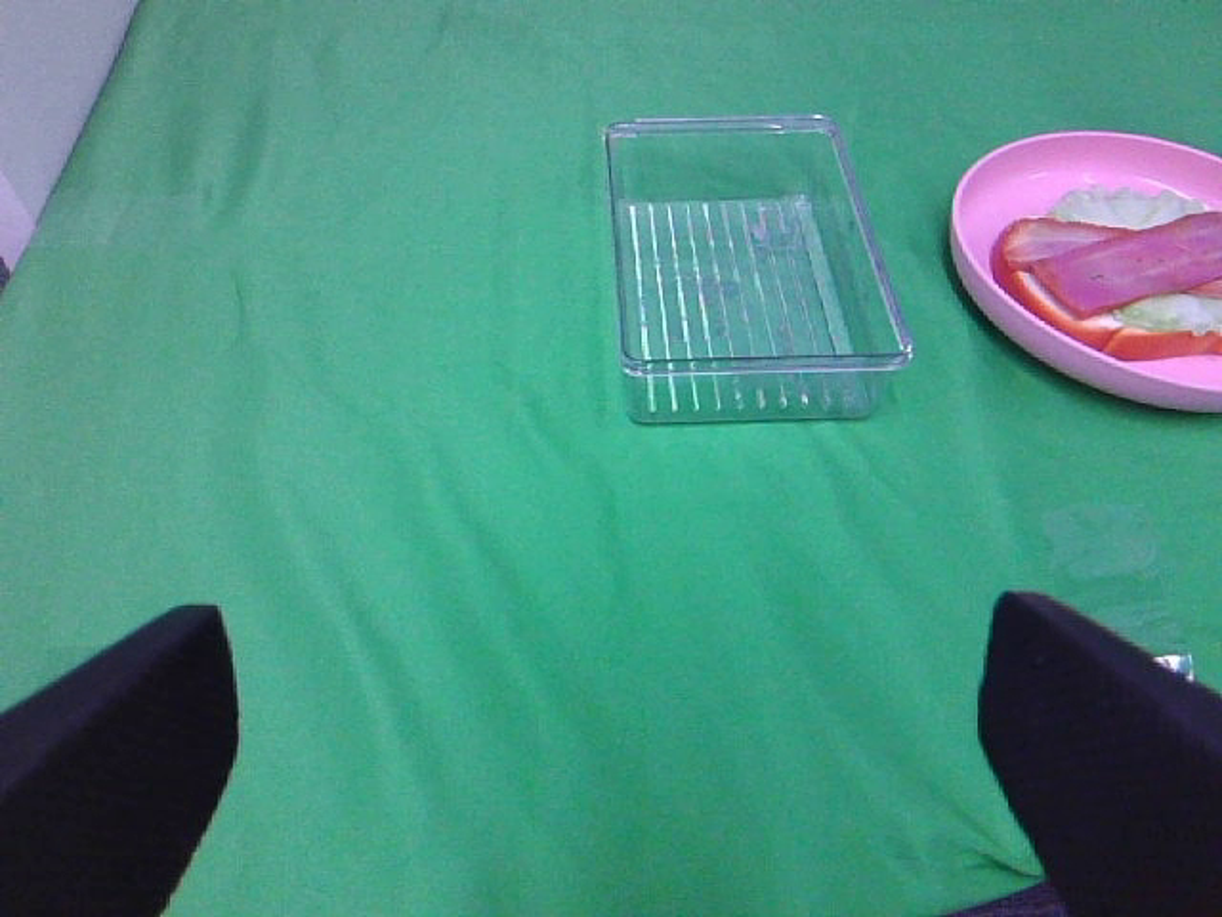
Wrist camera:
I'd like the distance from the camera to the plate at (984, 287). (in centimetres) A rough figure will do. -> 49
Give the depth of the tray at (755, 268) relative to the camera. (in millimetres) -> 535
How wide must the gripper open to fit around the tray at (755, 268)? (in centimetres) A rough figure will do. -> 14
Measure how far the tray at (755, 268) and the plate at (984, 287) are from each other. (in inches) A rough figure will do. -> 5
